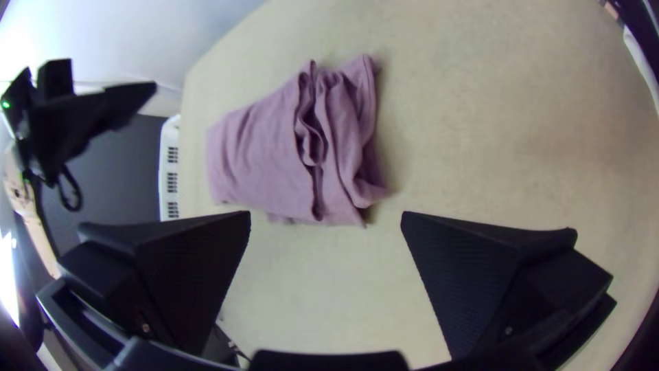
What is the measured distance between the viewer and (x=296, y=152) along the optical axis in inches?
8.72

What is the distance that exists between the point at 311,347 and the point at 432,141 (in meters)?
0.312

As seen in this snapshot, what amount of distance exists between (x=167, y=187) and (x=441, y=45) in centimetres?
121.1

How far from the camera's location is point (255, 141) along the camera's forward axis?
0.919 ft

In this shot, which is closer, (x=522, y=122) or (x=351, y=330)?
(x=522, y=122)

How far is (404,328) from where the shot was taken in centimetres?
17.6

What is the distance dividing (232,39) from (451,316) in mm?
537

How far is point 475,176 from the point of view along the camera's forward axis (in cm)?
15.2

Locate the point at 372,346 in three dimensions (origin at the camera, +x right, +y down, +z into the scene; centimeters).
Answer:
(4.7, 20.9, 19.6)

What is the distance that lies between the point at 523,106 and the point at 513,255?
0.471ft

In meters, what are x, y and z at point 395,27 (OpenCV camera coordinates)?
(0.062, -0.124, 0.194)

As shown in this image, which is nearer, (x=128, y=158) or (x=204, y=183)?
(x=204, y=183)

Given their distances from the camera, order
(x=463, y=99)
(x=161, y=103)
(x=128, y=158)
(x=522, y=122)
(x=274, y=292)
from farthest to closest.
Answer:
1. (x=128, y=158)
2. (x=161, y=103)
3. (x=274, y=292)
4. (x=463, y=99)
5. (x=522, y=122)

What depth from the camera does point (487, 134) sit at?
14.6 centimetres

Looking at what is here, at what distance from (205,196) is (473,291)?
1.751 feet

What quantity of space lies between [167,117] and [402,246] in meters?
1.796

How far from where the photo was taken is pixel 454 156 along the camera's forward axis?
0.534 feet

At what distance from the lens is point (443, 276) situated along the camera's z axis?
0.069 m

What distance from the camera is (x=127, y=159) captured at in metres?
1.197

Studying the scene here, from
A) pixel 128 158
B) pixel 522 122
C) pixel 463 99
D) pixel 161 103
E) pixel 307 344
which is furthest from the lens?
pixel 128 158

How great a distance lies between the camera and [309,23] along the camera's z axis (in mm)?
271

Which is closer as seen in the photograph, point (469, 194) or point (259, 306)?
point (469, 194)

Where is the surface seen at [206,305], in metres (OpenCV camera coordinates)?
(-0.043, 0.051, 0.062)
